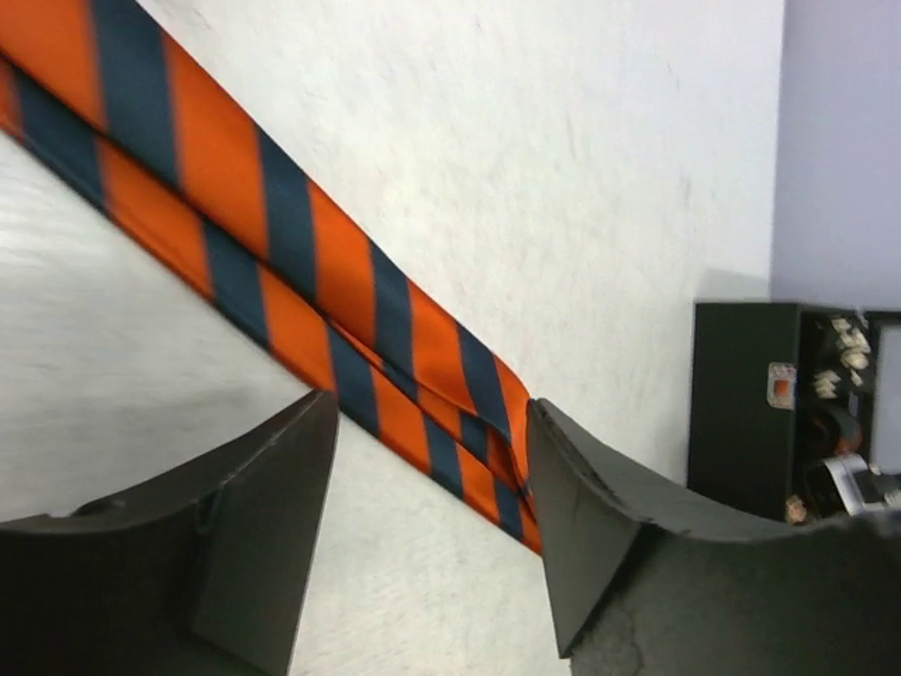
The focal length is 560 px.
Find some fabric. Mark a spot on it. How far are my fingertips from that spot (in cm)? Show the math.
Where the fingertips would meet: pixel (429, 408), depth ≈ 14.9 cm
Fabric: pixel (110, 104), depth ≈ 15.0 cm
Ahead = object depth − fingertip depth = 15.0 − 14.9 = 0.1 cm
Right of the fingertips ≈ -8.7 cm
Down from the fingertips ≈ -8.3 cm
Total distance = √(ahead² + right² + down²) = √(0.1² + (-8.7)² + (-8.3)²) = 12.0 cm
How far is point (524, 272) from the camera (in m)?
0.291
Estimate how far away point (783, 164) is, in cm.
59.6
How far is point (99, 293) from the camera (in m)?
0.155
